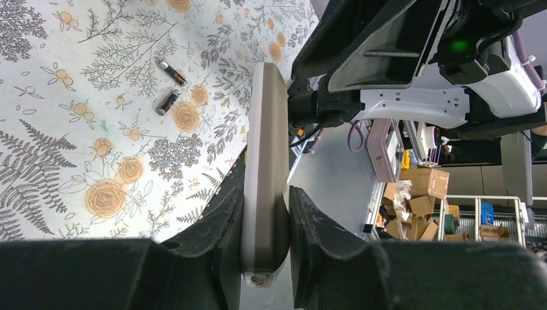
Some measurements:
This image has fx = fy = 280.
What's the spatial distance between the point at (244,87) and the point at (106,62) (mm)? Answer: Approximately 220 mm
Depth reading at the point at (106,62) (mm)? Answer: Approximately 311 mm
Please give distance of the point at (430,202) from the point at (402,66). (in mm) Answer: Approximately 3458 mm
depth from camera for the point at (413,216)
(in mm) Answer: Approximately 3348 mm
